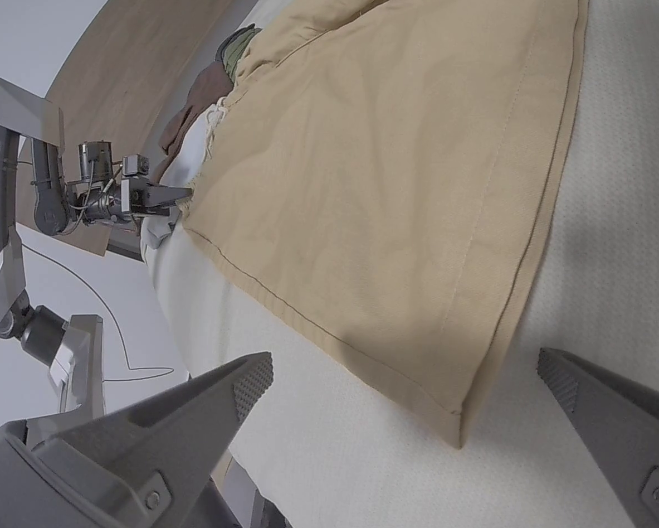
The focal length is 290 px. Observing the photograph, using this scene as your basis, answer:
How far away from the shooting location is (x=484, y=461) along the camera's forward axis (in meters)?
0.083

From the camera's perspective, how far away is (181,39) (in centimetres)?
83.1

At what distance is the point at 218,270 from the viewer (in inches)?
11.33

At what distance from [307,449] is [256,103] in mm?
328

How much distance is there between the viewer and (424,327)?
0.111 meters

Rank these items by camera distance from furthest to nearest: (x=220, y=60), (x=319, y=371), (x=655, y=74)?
(x=220, y=60) > (x=319, y=371) > (x=655, y=74)

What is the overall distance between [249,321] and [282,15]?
334 mm

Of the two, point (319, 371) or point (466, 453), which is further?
point (319, 371)

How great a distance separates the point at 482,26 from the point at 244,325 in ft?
0.820

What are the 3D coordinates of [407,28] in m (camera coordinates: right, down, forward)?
(0.044, -0.152, 0.145)

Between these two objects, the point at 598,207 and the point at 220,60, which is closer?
the point at 598,207

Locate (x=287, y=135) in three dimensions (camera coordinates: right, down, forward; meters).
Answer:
(-0.038, -0.103, 0.226)

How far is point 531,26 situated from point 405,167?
9.6cm

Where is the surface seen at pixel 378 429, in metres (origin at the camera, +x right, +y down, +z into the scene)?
(0.018, 0.072, 0.119)

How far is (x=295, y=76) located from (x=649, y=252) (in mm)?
294

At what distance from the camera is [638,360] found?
0.171 feet

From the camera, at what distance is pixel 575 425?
2.24 inches

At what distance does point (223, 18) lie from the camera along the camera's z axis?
87.7 centimetres

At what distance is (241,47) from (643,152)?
634mm

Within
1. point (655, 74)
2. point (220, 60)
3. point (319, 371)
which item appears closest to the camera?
point (655, 74)

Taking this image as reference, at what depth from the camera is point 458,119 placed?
11.0 centimetres

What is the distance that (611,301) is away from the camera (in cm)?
6.1

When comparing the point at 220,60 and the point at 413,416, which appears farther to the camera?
the point at 220,60
